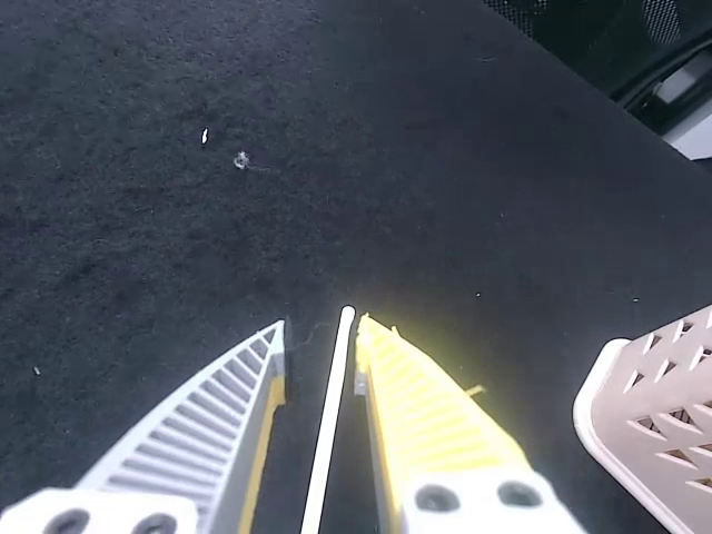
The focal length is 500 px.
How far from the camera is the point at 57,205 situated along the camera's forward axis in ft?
0.64

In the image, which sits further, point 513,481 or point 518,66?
point 518,66

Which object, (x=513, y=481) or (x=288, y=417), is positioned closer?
(x=513, y=481)

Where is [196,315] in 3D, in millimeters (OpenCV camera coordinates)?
(-56, 21, 193)

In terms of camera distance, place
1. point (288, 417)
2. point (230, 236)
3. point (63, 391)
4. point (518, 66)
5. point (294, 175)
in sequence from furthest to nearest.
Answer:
point (518, 66)
point (294, 175)
point (230, 236)
point (288, 417)
point (63, 391)

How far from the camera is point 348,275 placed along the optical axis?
0.741 ft

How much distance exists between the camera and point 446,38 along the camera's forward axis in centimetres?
33.5

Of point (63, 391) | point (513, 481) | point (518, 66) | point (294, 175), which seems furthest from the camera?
point (518, 66)

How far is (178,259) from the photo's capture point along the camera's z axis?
201mm

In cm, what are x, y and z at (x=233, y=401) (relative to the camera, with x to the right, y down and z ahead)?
(-2.5, 3.2, 11.4)

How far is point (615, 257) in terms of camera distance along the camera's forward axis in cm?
29.3

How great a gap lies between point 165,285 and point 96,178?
0.176 ft

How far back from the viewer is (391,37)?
317 millimetres

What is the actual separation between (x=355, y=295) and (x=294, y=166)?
0.07 meters

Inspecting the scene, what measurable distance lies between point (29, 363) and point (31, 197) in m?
0.06

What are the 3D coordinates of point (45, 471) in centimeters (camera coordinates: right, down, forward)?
(-9.1, 6.5, 15.5)

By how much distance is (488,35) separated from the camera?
0.35m

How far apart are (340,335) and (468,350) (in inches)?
2.43

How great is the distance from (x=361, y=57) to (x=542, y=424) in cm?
22.0

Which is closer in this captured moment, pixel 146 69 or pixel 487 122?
pixel 146 69

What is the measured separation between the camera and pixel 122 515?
0.08 meters

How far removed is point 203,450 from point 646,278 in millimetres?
283

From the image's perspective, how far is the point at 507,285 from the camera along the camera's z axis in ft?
0.84
